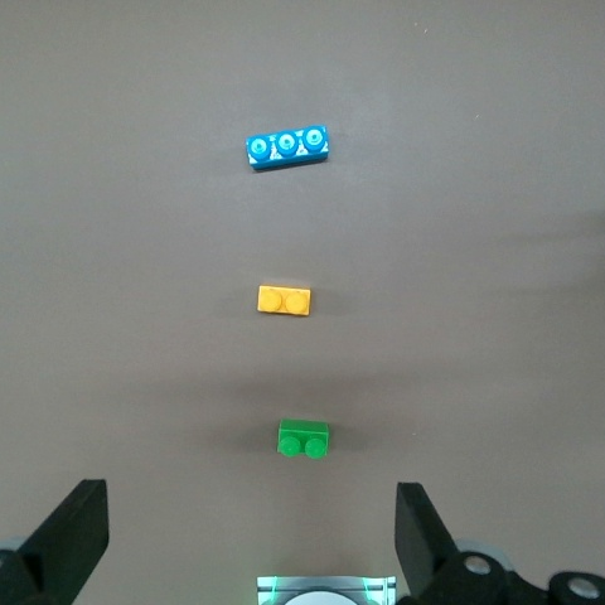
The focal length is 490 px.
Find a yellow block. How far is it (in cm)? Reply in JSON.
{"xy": [276, 299], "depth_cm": 59.2}
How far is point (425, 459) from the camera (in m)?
0.656
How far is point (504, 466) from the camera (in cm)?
65.4
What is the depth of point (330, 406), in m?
0.650
